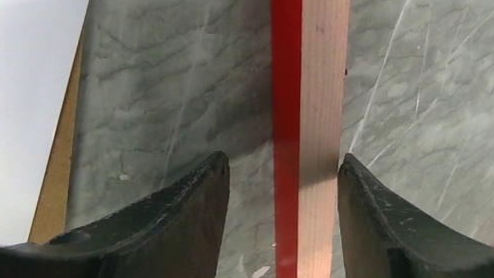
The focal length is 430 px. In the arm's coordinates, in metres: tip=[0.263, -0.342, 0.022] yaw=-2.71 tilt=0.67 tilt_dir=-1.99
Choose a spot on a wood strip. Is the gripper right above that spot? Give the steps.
Wood strip: pixel (49, 218)
Going straight down, the gripper lands at: (281, 159)
Offset right in the image ≈ -0.072 m
Offset up in the image ≈ -0.005 m
Image right, in the arm's axes = (cos(yaw), sin(yaw)) = (cos(-2.71), sin(-2.71)) = (-0.908, -0.418)
Image up, in the arm's axes = (-sin(yaw), cos(yaw)) = (0.418, -0.908)
Move = offset right × image right + offset up × image up = -0.072 × (-0.908, -0.418) + (-0.005) × (0.418, -0.908) = (0.063, 0.035) m
Goal = tip + move = (0.263, -0.342) + (0.063, 0.035) = (0.326, -0.307) m
Length of the move = √(0.063² + 0.035²) = 0.072 m
Lined up (within 0.02 m)? 0.072 ≥ 0.02, so no
